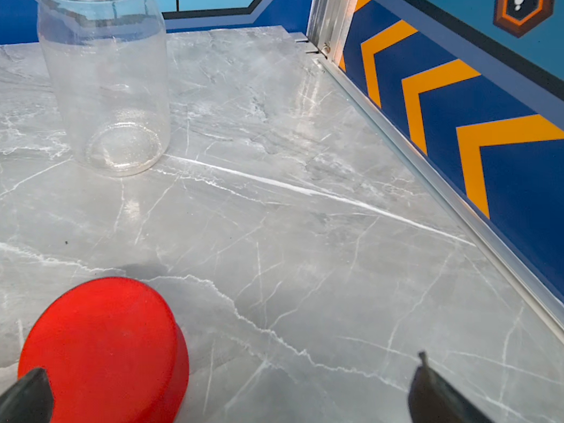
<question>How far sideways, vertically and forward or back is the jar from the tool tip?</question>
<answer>7.2 centimetres to the left, 7.4 centimetres up and 14.7 centimetres forward</answer>
